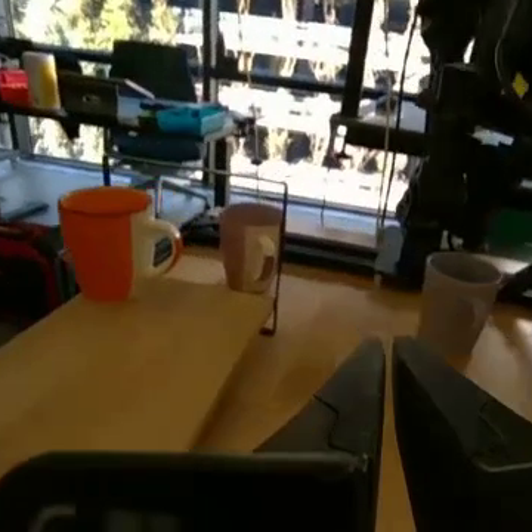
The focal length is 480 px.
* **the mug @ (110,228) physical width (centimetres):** 9.5
